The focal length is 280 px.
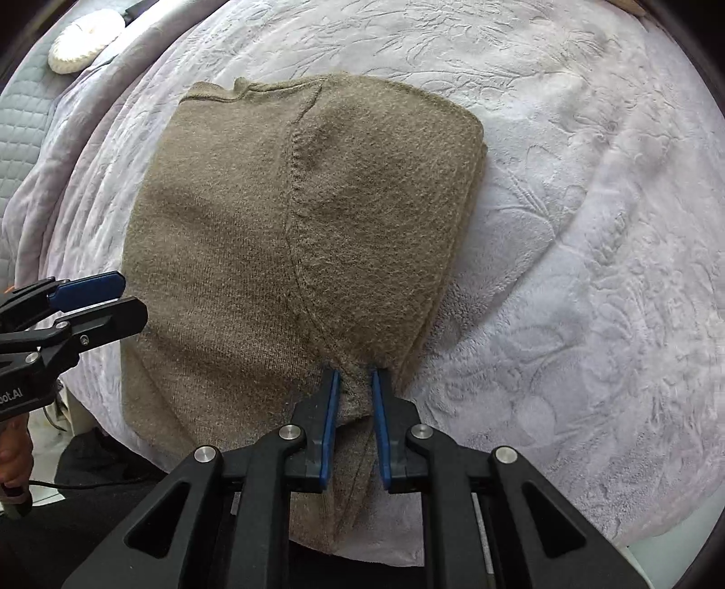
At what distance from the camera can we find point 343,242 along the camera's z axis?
0.355ft

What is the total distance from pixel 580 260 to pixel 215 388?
20.8 centimetres

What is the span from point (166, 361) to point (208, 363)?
3.4 centimetres

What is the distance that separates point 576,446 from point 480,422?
6.5 cm

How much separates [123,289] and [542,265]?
250mm

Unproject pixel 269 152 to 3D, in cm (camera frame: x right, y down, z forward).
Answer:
(-4.5, -8.2, 12.4)

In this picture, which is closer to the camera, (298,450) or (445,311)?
(298,450)

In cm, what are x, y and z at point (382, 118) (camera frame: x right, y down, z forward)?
(1.2, -8.9, 10.8)

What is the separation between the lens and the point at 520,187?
0.129m

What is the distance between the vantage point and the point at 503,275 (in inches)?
4.92

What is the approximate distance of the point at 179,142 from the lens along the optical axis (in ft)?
0.467

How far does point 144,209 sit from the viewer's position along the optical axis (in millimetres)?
138

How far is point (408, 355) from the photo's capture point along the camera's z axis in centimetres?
11.8

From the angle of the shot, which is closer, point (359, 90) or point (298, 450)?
point (298, 450)

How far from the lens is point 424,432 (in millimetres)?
76

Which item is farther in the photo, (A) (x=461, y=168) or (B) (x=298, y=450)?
(A) (x=461, y=168)

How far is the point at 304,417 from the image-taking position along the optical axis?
8.6cm

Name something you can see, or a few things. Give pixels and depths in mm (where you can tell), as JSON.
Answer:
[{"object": "round cream cushion", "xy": [79, 45]}, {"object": "sweater", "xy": [290, 218], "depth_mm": 112}]
